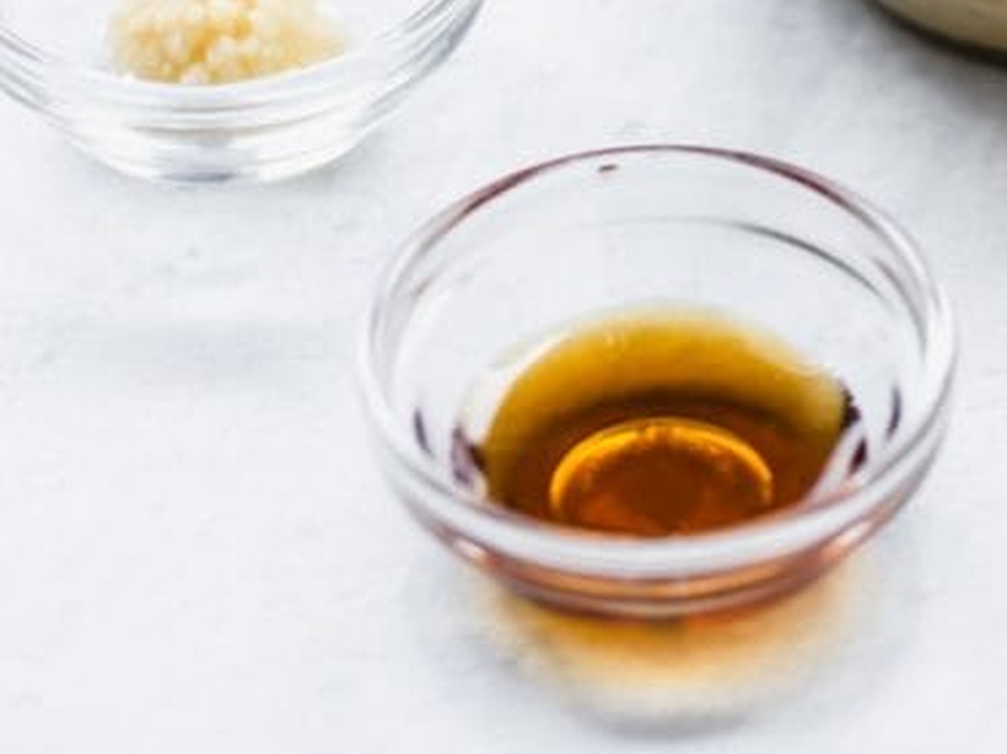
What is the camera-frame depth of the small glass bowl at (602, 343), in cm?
68.1
